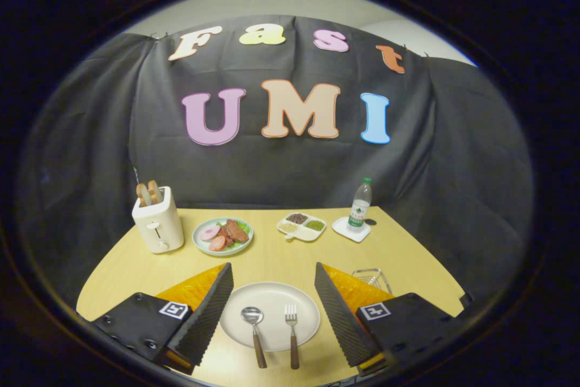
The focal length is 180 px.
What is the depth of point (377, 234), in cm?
60.5
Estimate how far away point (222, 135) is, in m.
0.710
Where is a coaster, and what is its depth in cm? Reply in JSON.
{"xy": [356, 237], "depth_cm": 58.0}
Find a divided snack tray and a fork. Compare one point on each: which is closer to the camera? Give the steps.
Divided snack tray: at (306, 234), depth ≈ 58.9 cm
Fork: at (290, 308), depth ≈ 30.1 cm
Depths: 30.1 < 58.9
Closer to the camera: fork
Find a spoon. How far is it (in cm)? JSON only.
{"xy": [252, 315], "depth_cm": 26.9}
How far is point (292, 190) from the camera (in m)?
0.843
